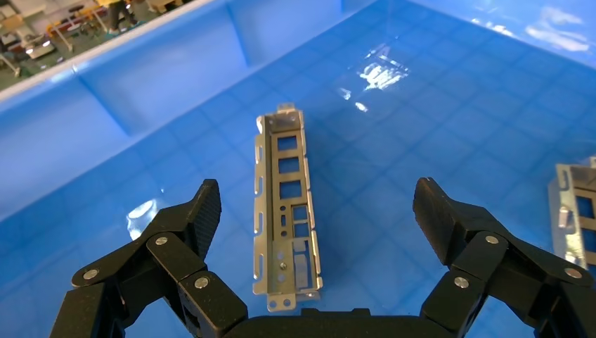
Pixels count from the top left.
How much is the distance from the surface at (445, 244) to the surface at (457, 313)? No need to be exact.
About 6 cm, straight-line.
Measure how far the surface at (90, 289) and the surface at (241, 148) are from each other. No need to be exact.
20 cm
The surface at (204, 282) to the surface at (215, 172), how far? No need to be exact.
It comes to 18 cm.
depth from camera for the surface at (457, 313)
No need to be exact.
I'd say 8 cm.
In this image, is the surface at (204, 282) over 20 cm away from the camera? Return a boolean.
False
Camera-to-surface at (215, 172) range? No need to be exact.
The camera is 26 cm from the surface at (215, 172).
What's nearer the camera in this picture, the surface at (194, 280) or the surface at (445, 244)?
The closer one is the surface at (194, 280).
